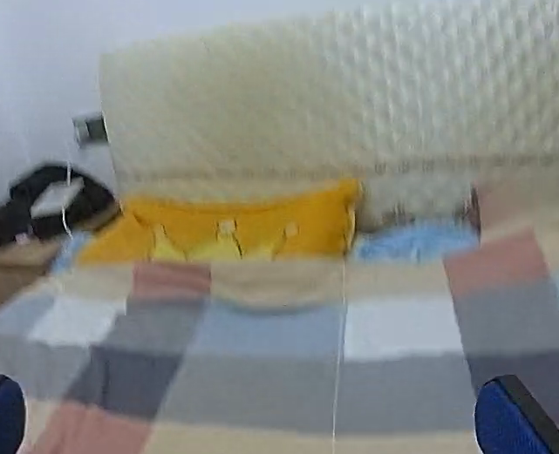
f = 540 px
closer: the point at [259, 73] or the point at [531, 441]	The point at [531, 441].
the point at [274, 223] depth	1.14 m.
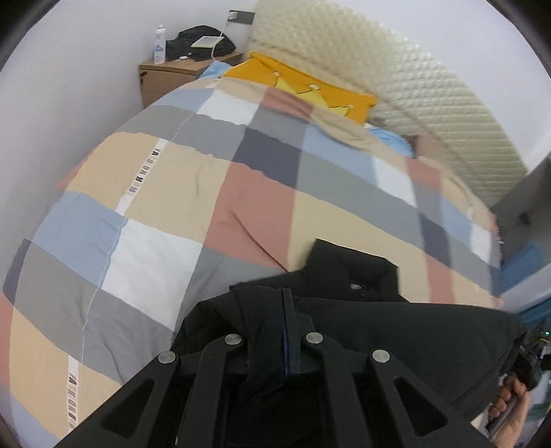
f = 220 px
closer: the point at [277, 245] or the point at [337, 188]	The point at [277, 245].
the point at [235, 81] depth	0.68 m.
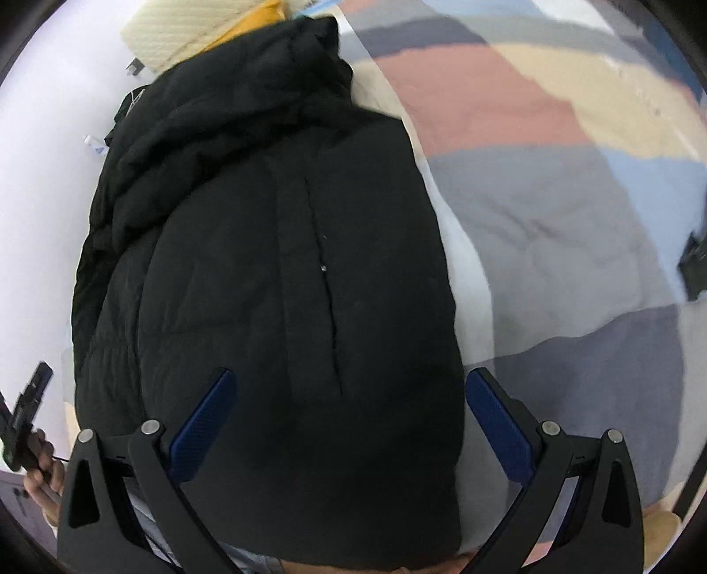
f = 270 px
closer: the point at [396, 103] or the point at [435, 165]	The point at [435, 165].
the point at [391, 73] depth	0.26 m.
